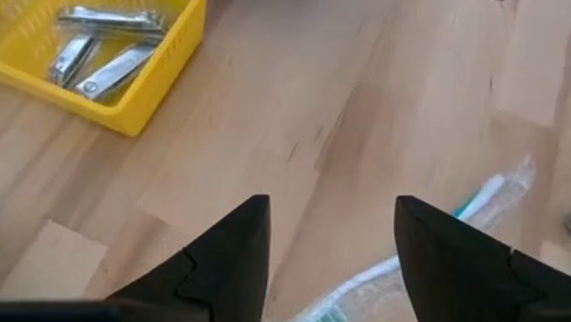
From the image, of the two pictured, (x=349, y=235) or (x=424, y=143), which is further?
(x=424, y=143)

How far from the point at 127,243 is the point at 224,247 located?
0.653ft

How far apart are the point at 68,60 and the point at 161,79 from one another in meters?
0.069

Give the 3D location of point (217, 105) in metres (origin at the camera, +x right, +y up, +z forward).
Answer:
(-0.045, 0.037, 0.295)

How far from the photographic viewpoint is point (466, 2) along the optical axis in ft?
1.105

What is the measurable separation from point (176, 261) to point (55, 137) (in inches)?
9.78

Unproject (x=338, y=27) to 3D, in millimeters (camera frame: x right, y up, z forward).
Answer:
(40, 99, 323)

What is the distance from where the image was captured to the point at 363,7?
0.332m

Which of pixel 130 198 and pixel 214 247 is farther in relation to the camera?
pixel 130 198

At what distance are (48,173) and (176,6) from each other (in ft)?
0.450

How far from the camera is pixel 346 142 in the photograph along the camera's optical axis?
28.6 centimetres

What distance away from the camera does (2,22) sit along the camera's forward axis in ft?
0.993

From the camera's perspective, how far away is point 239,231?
0.086 meters

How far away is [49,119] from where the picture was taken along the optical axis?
0.947 ft

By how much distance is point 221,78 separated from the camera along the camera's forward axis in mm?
304

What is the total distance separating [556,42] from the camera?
323 millimetres
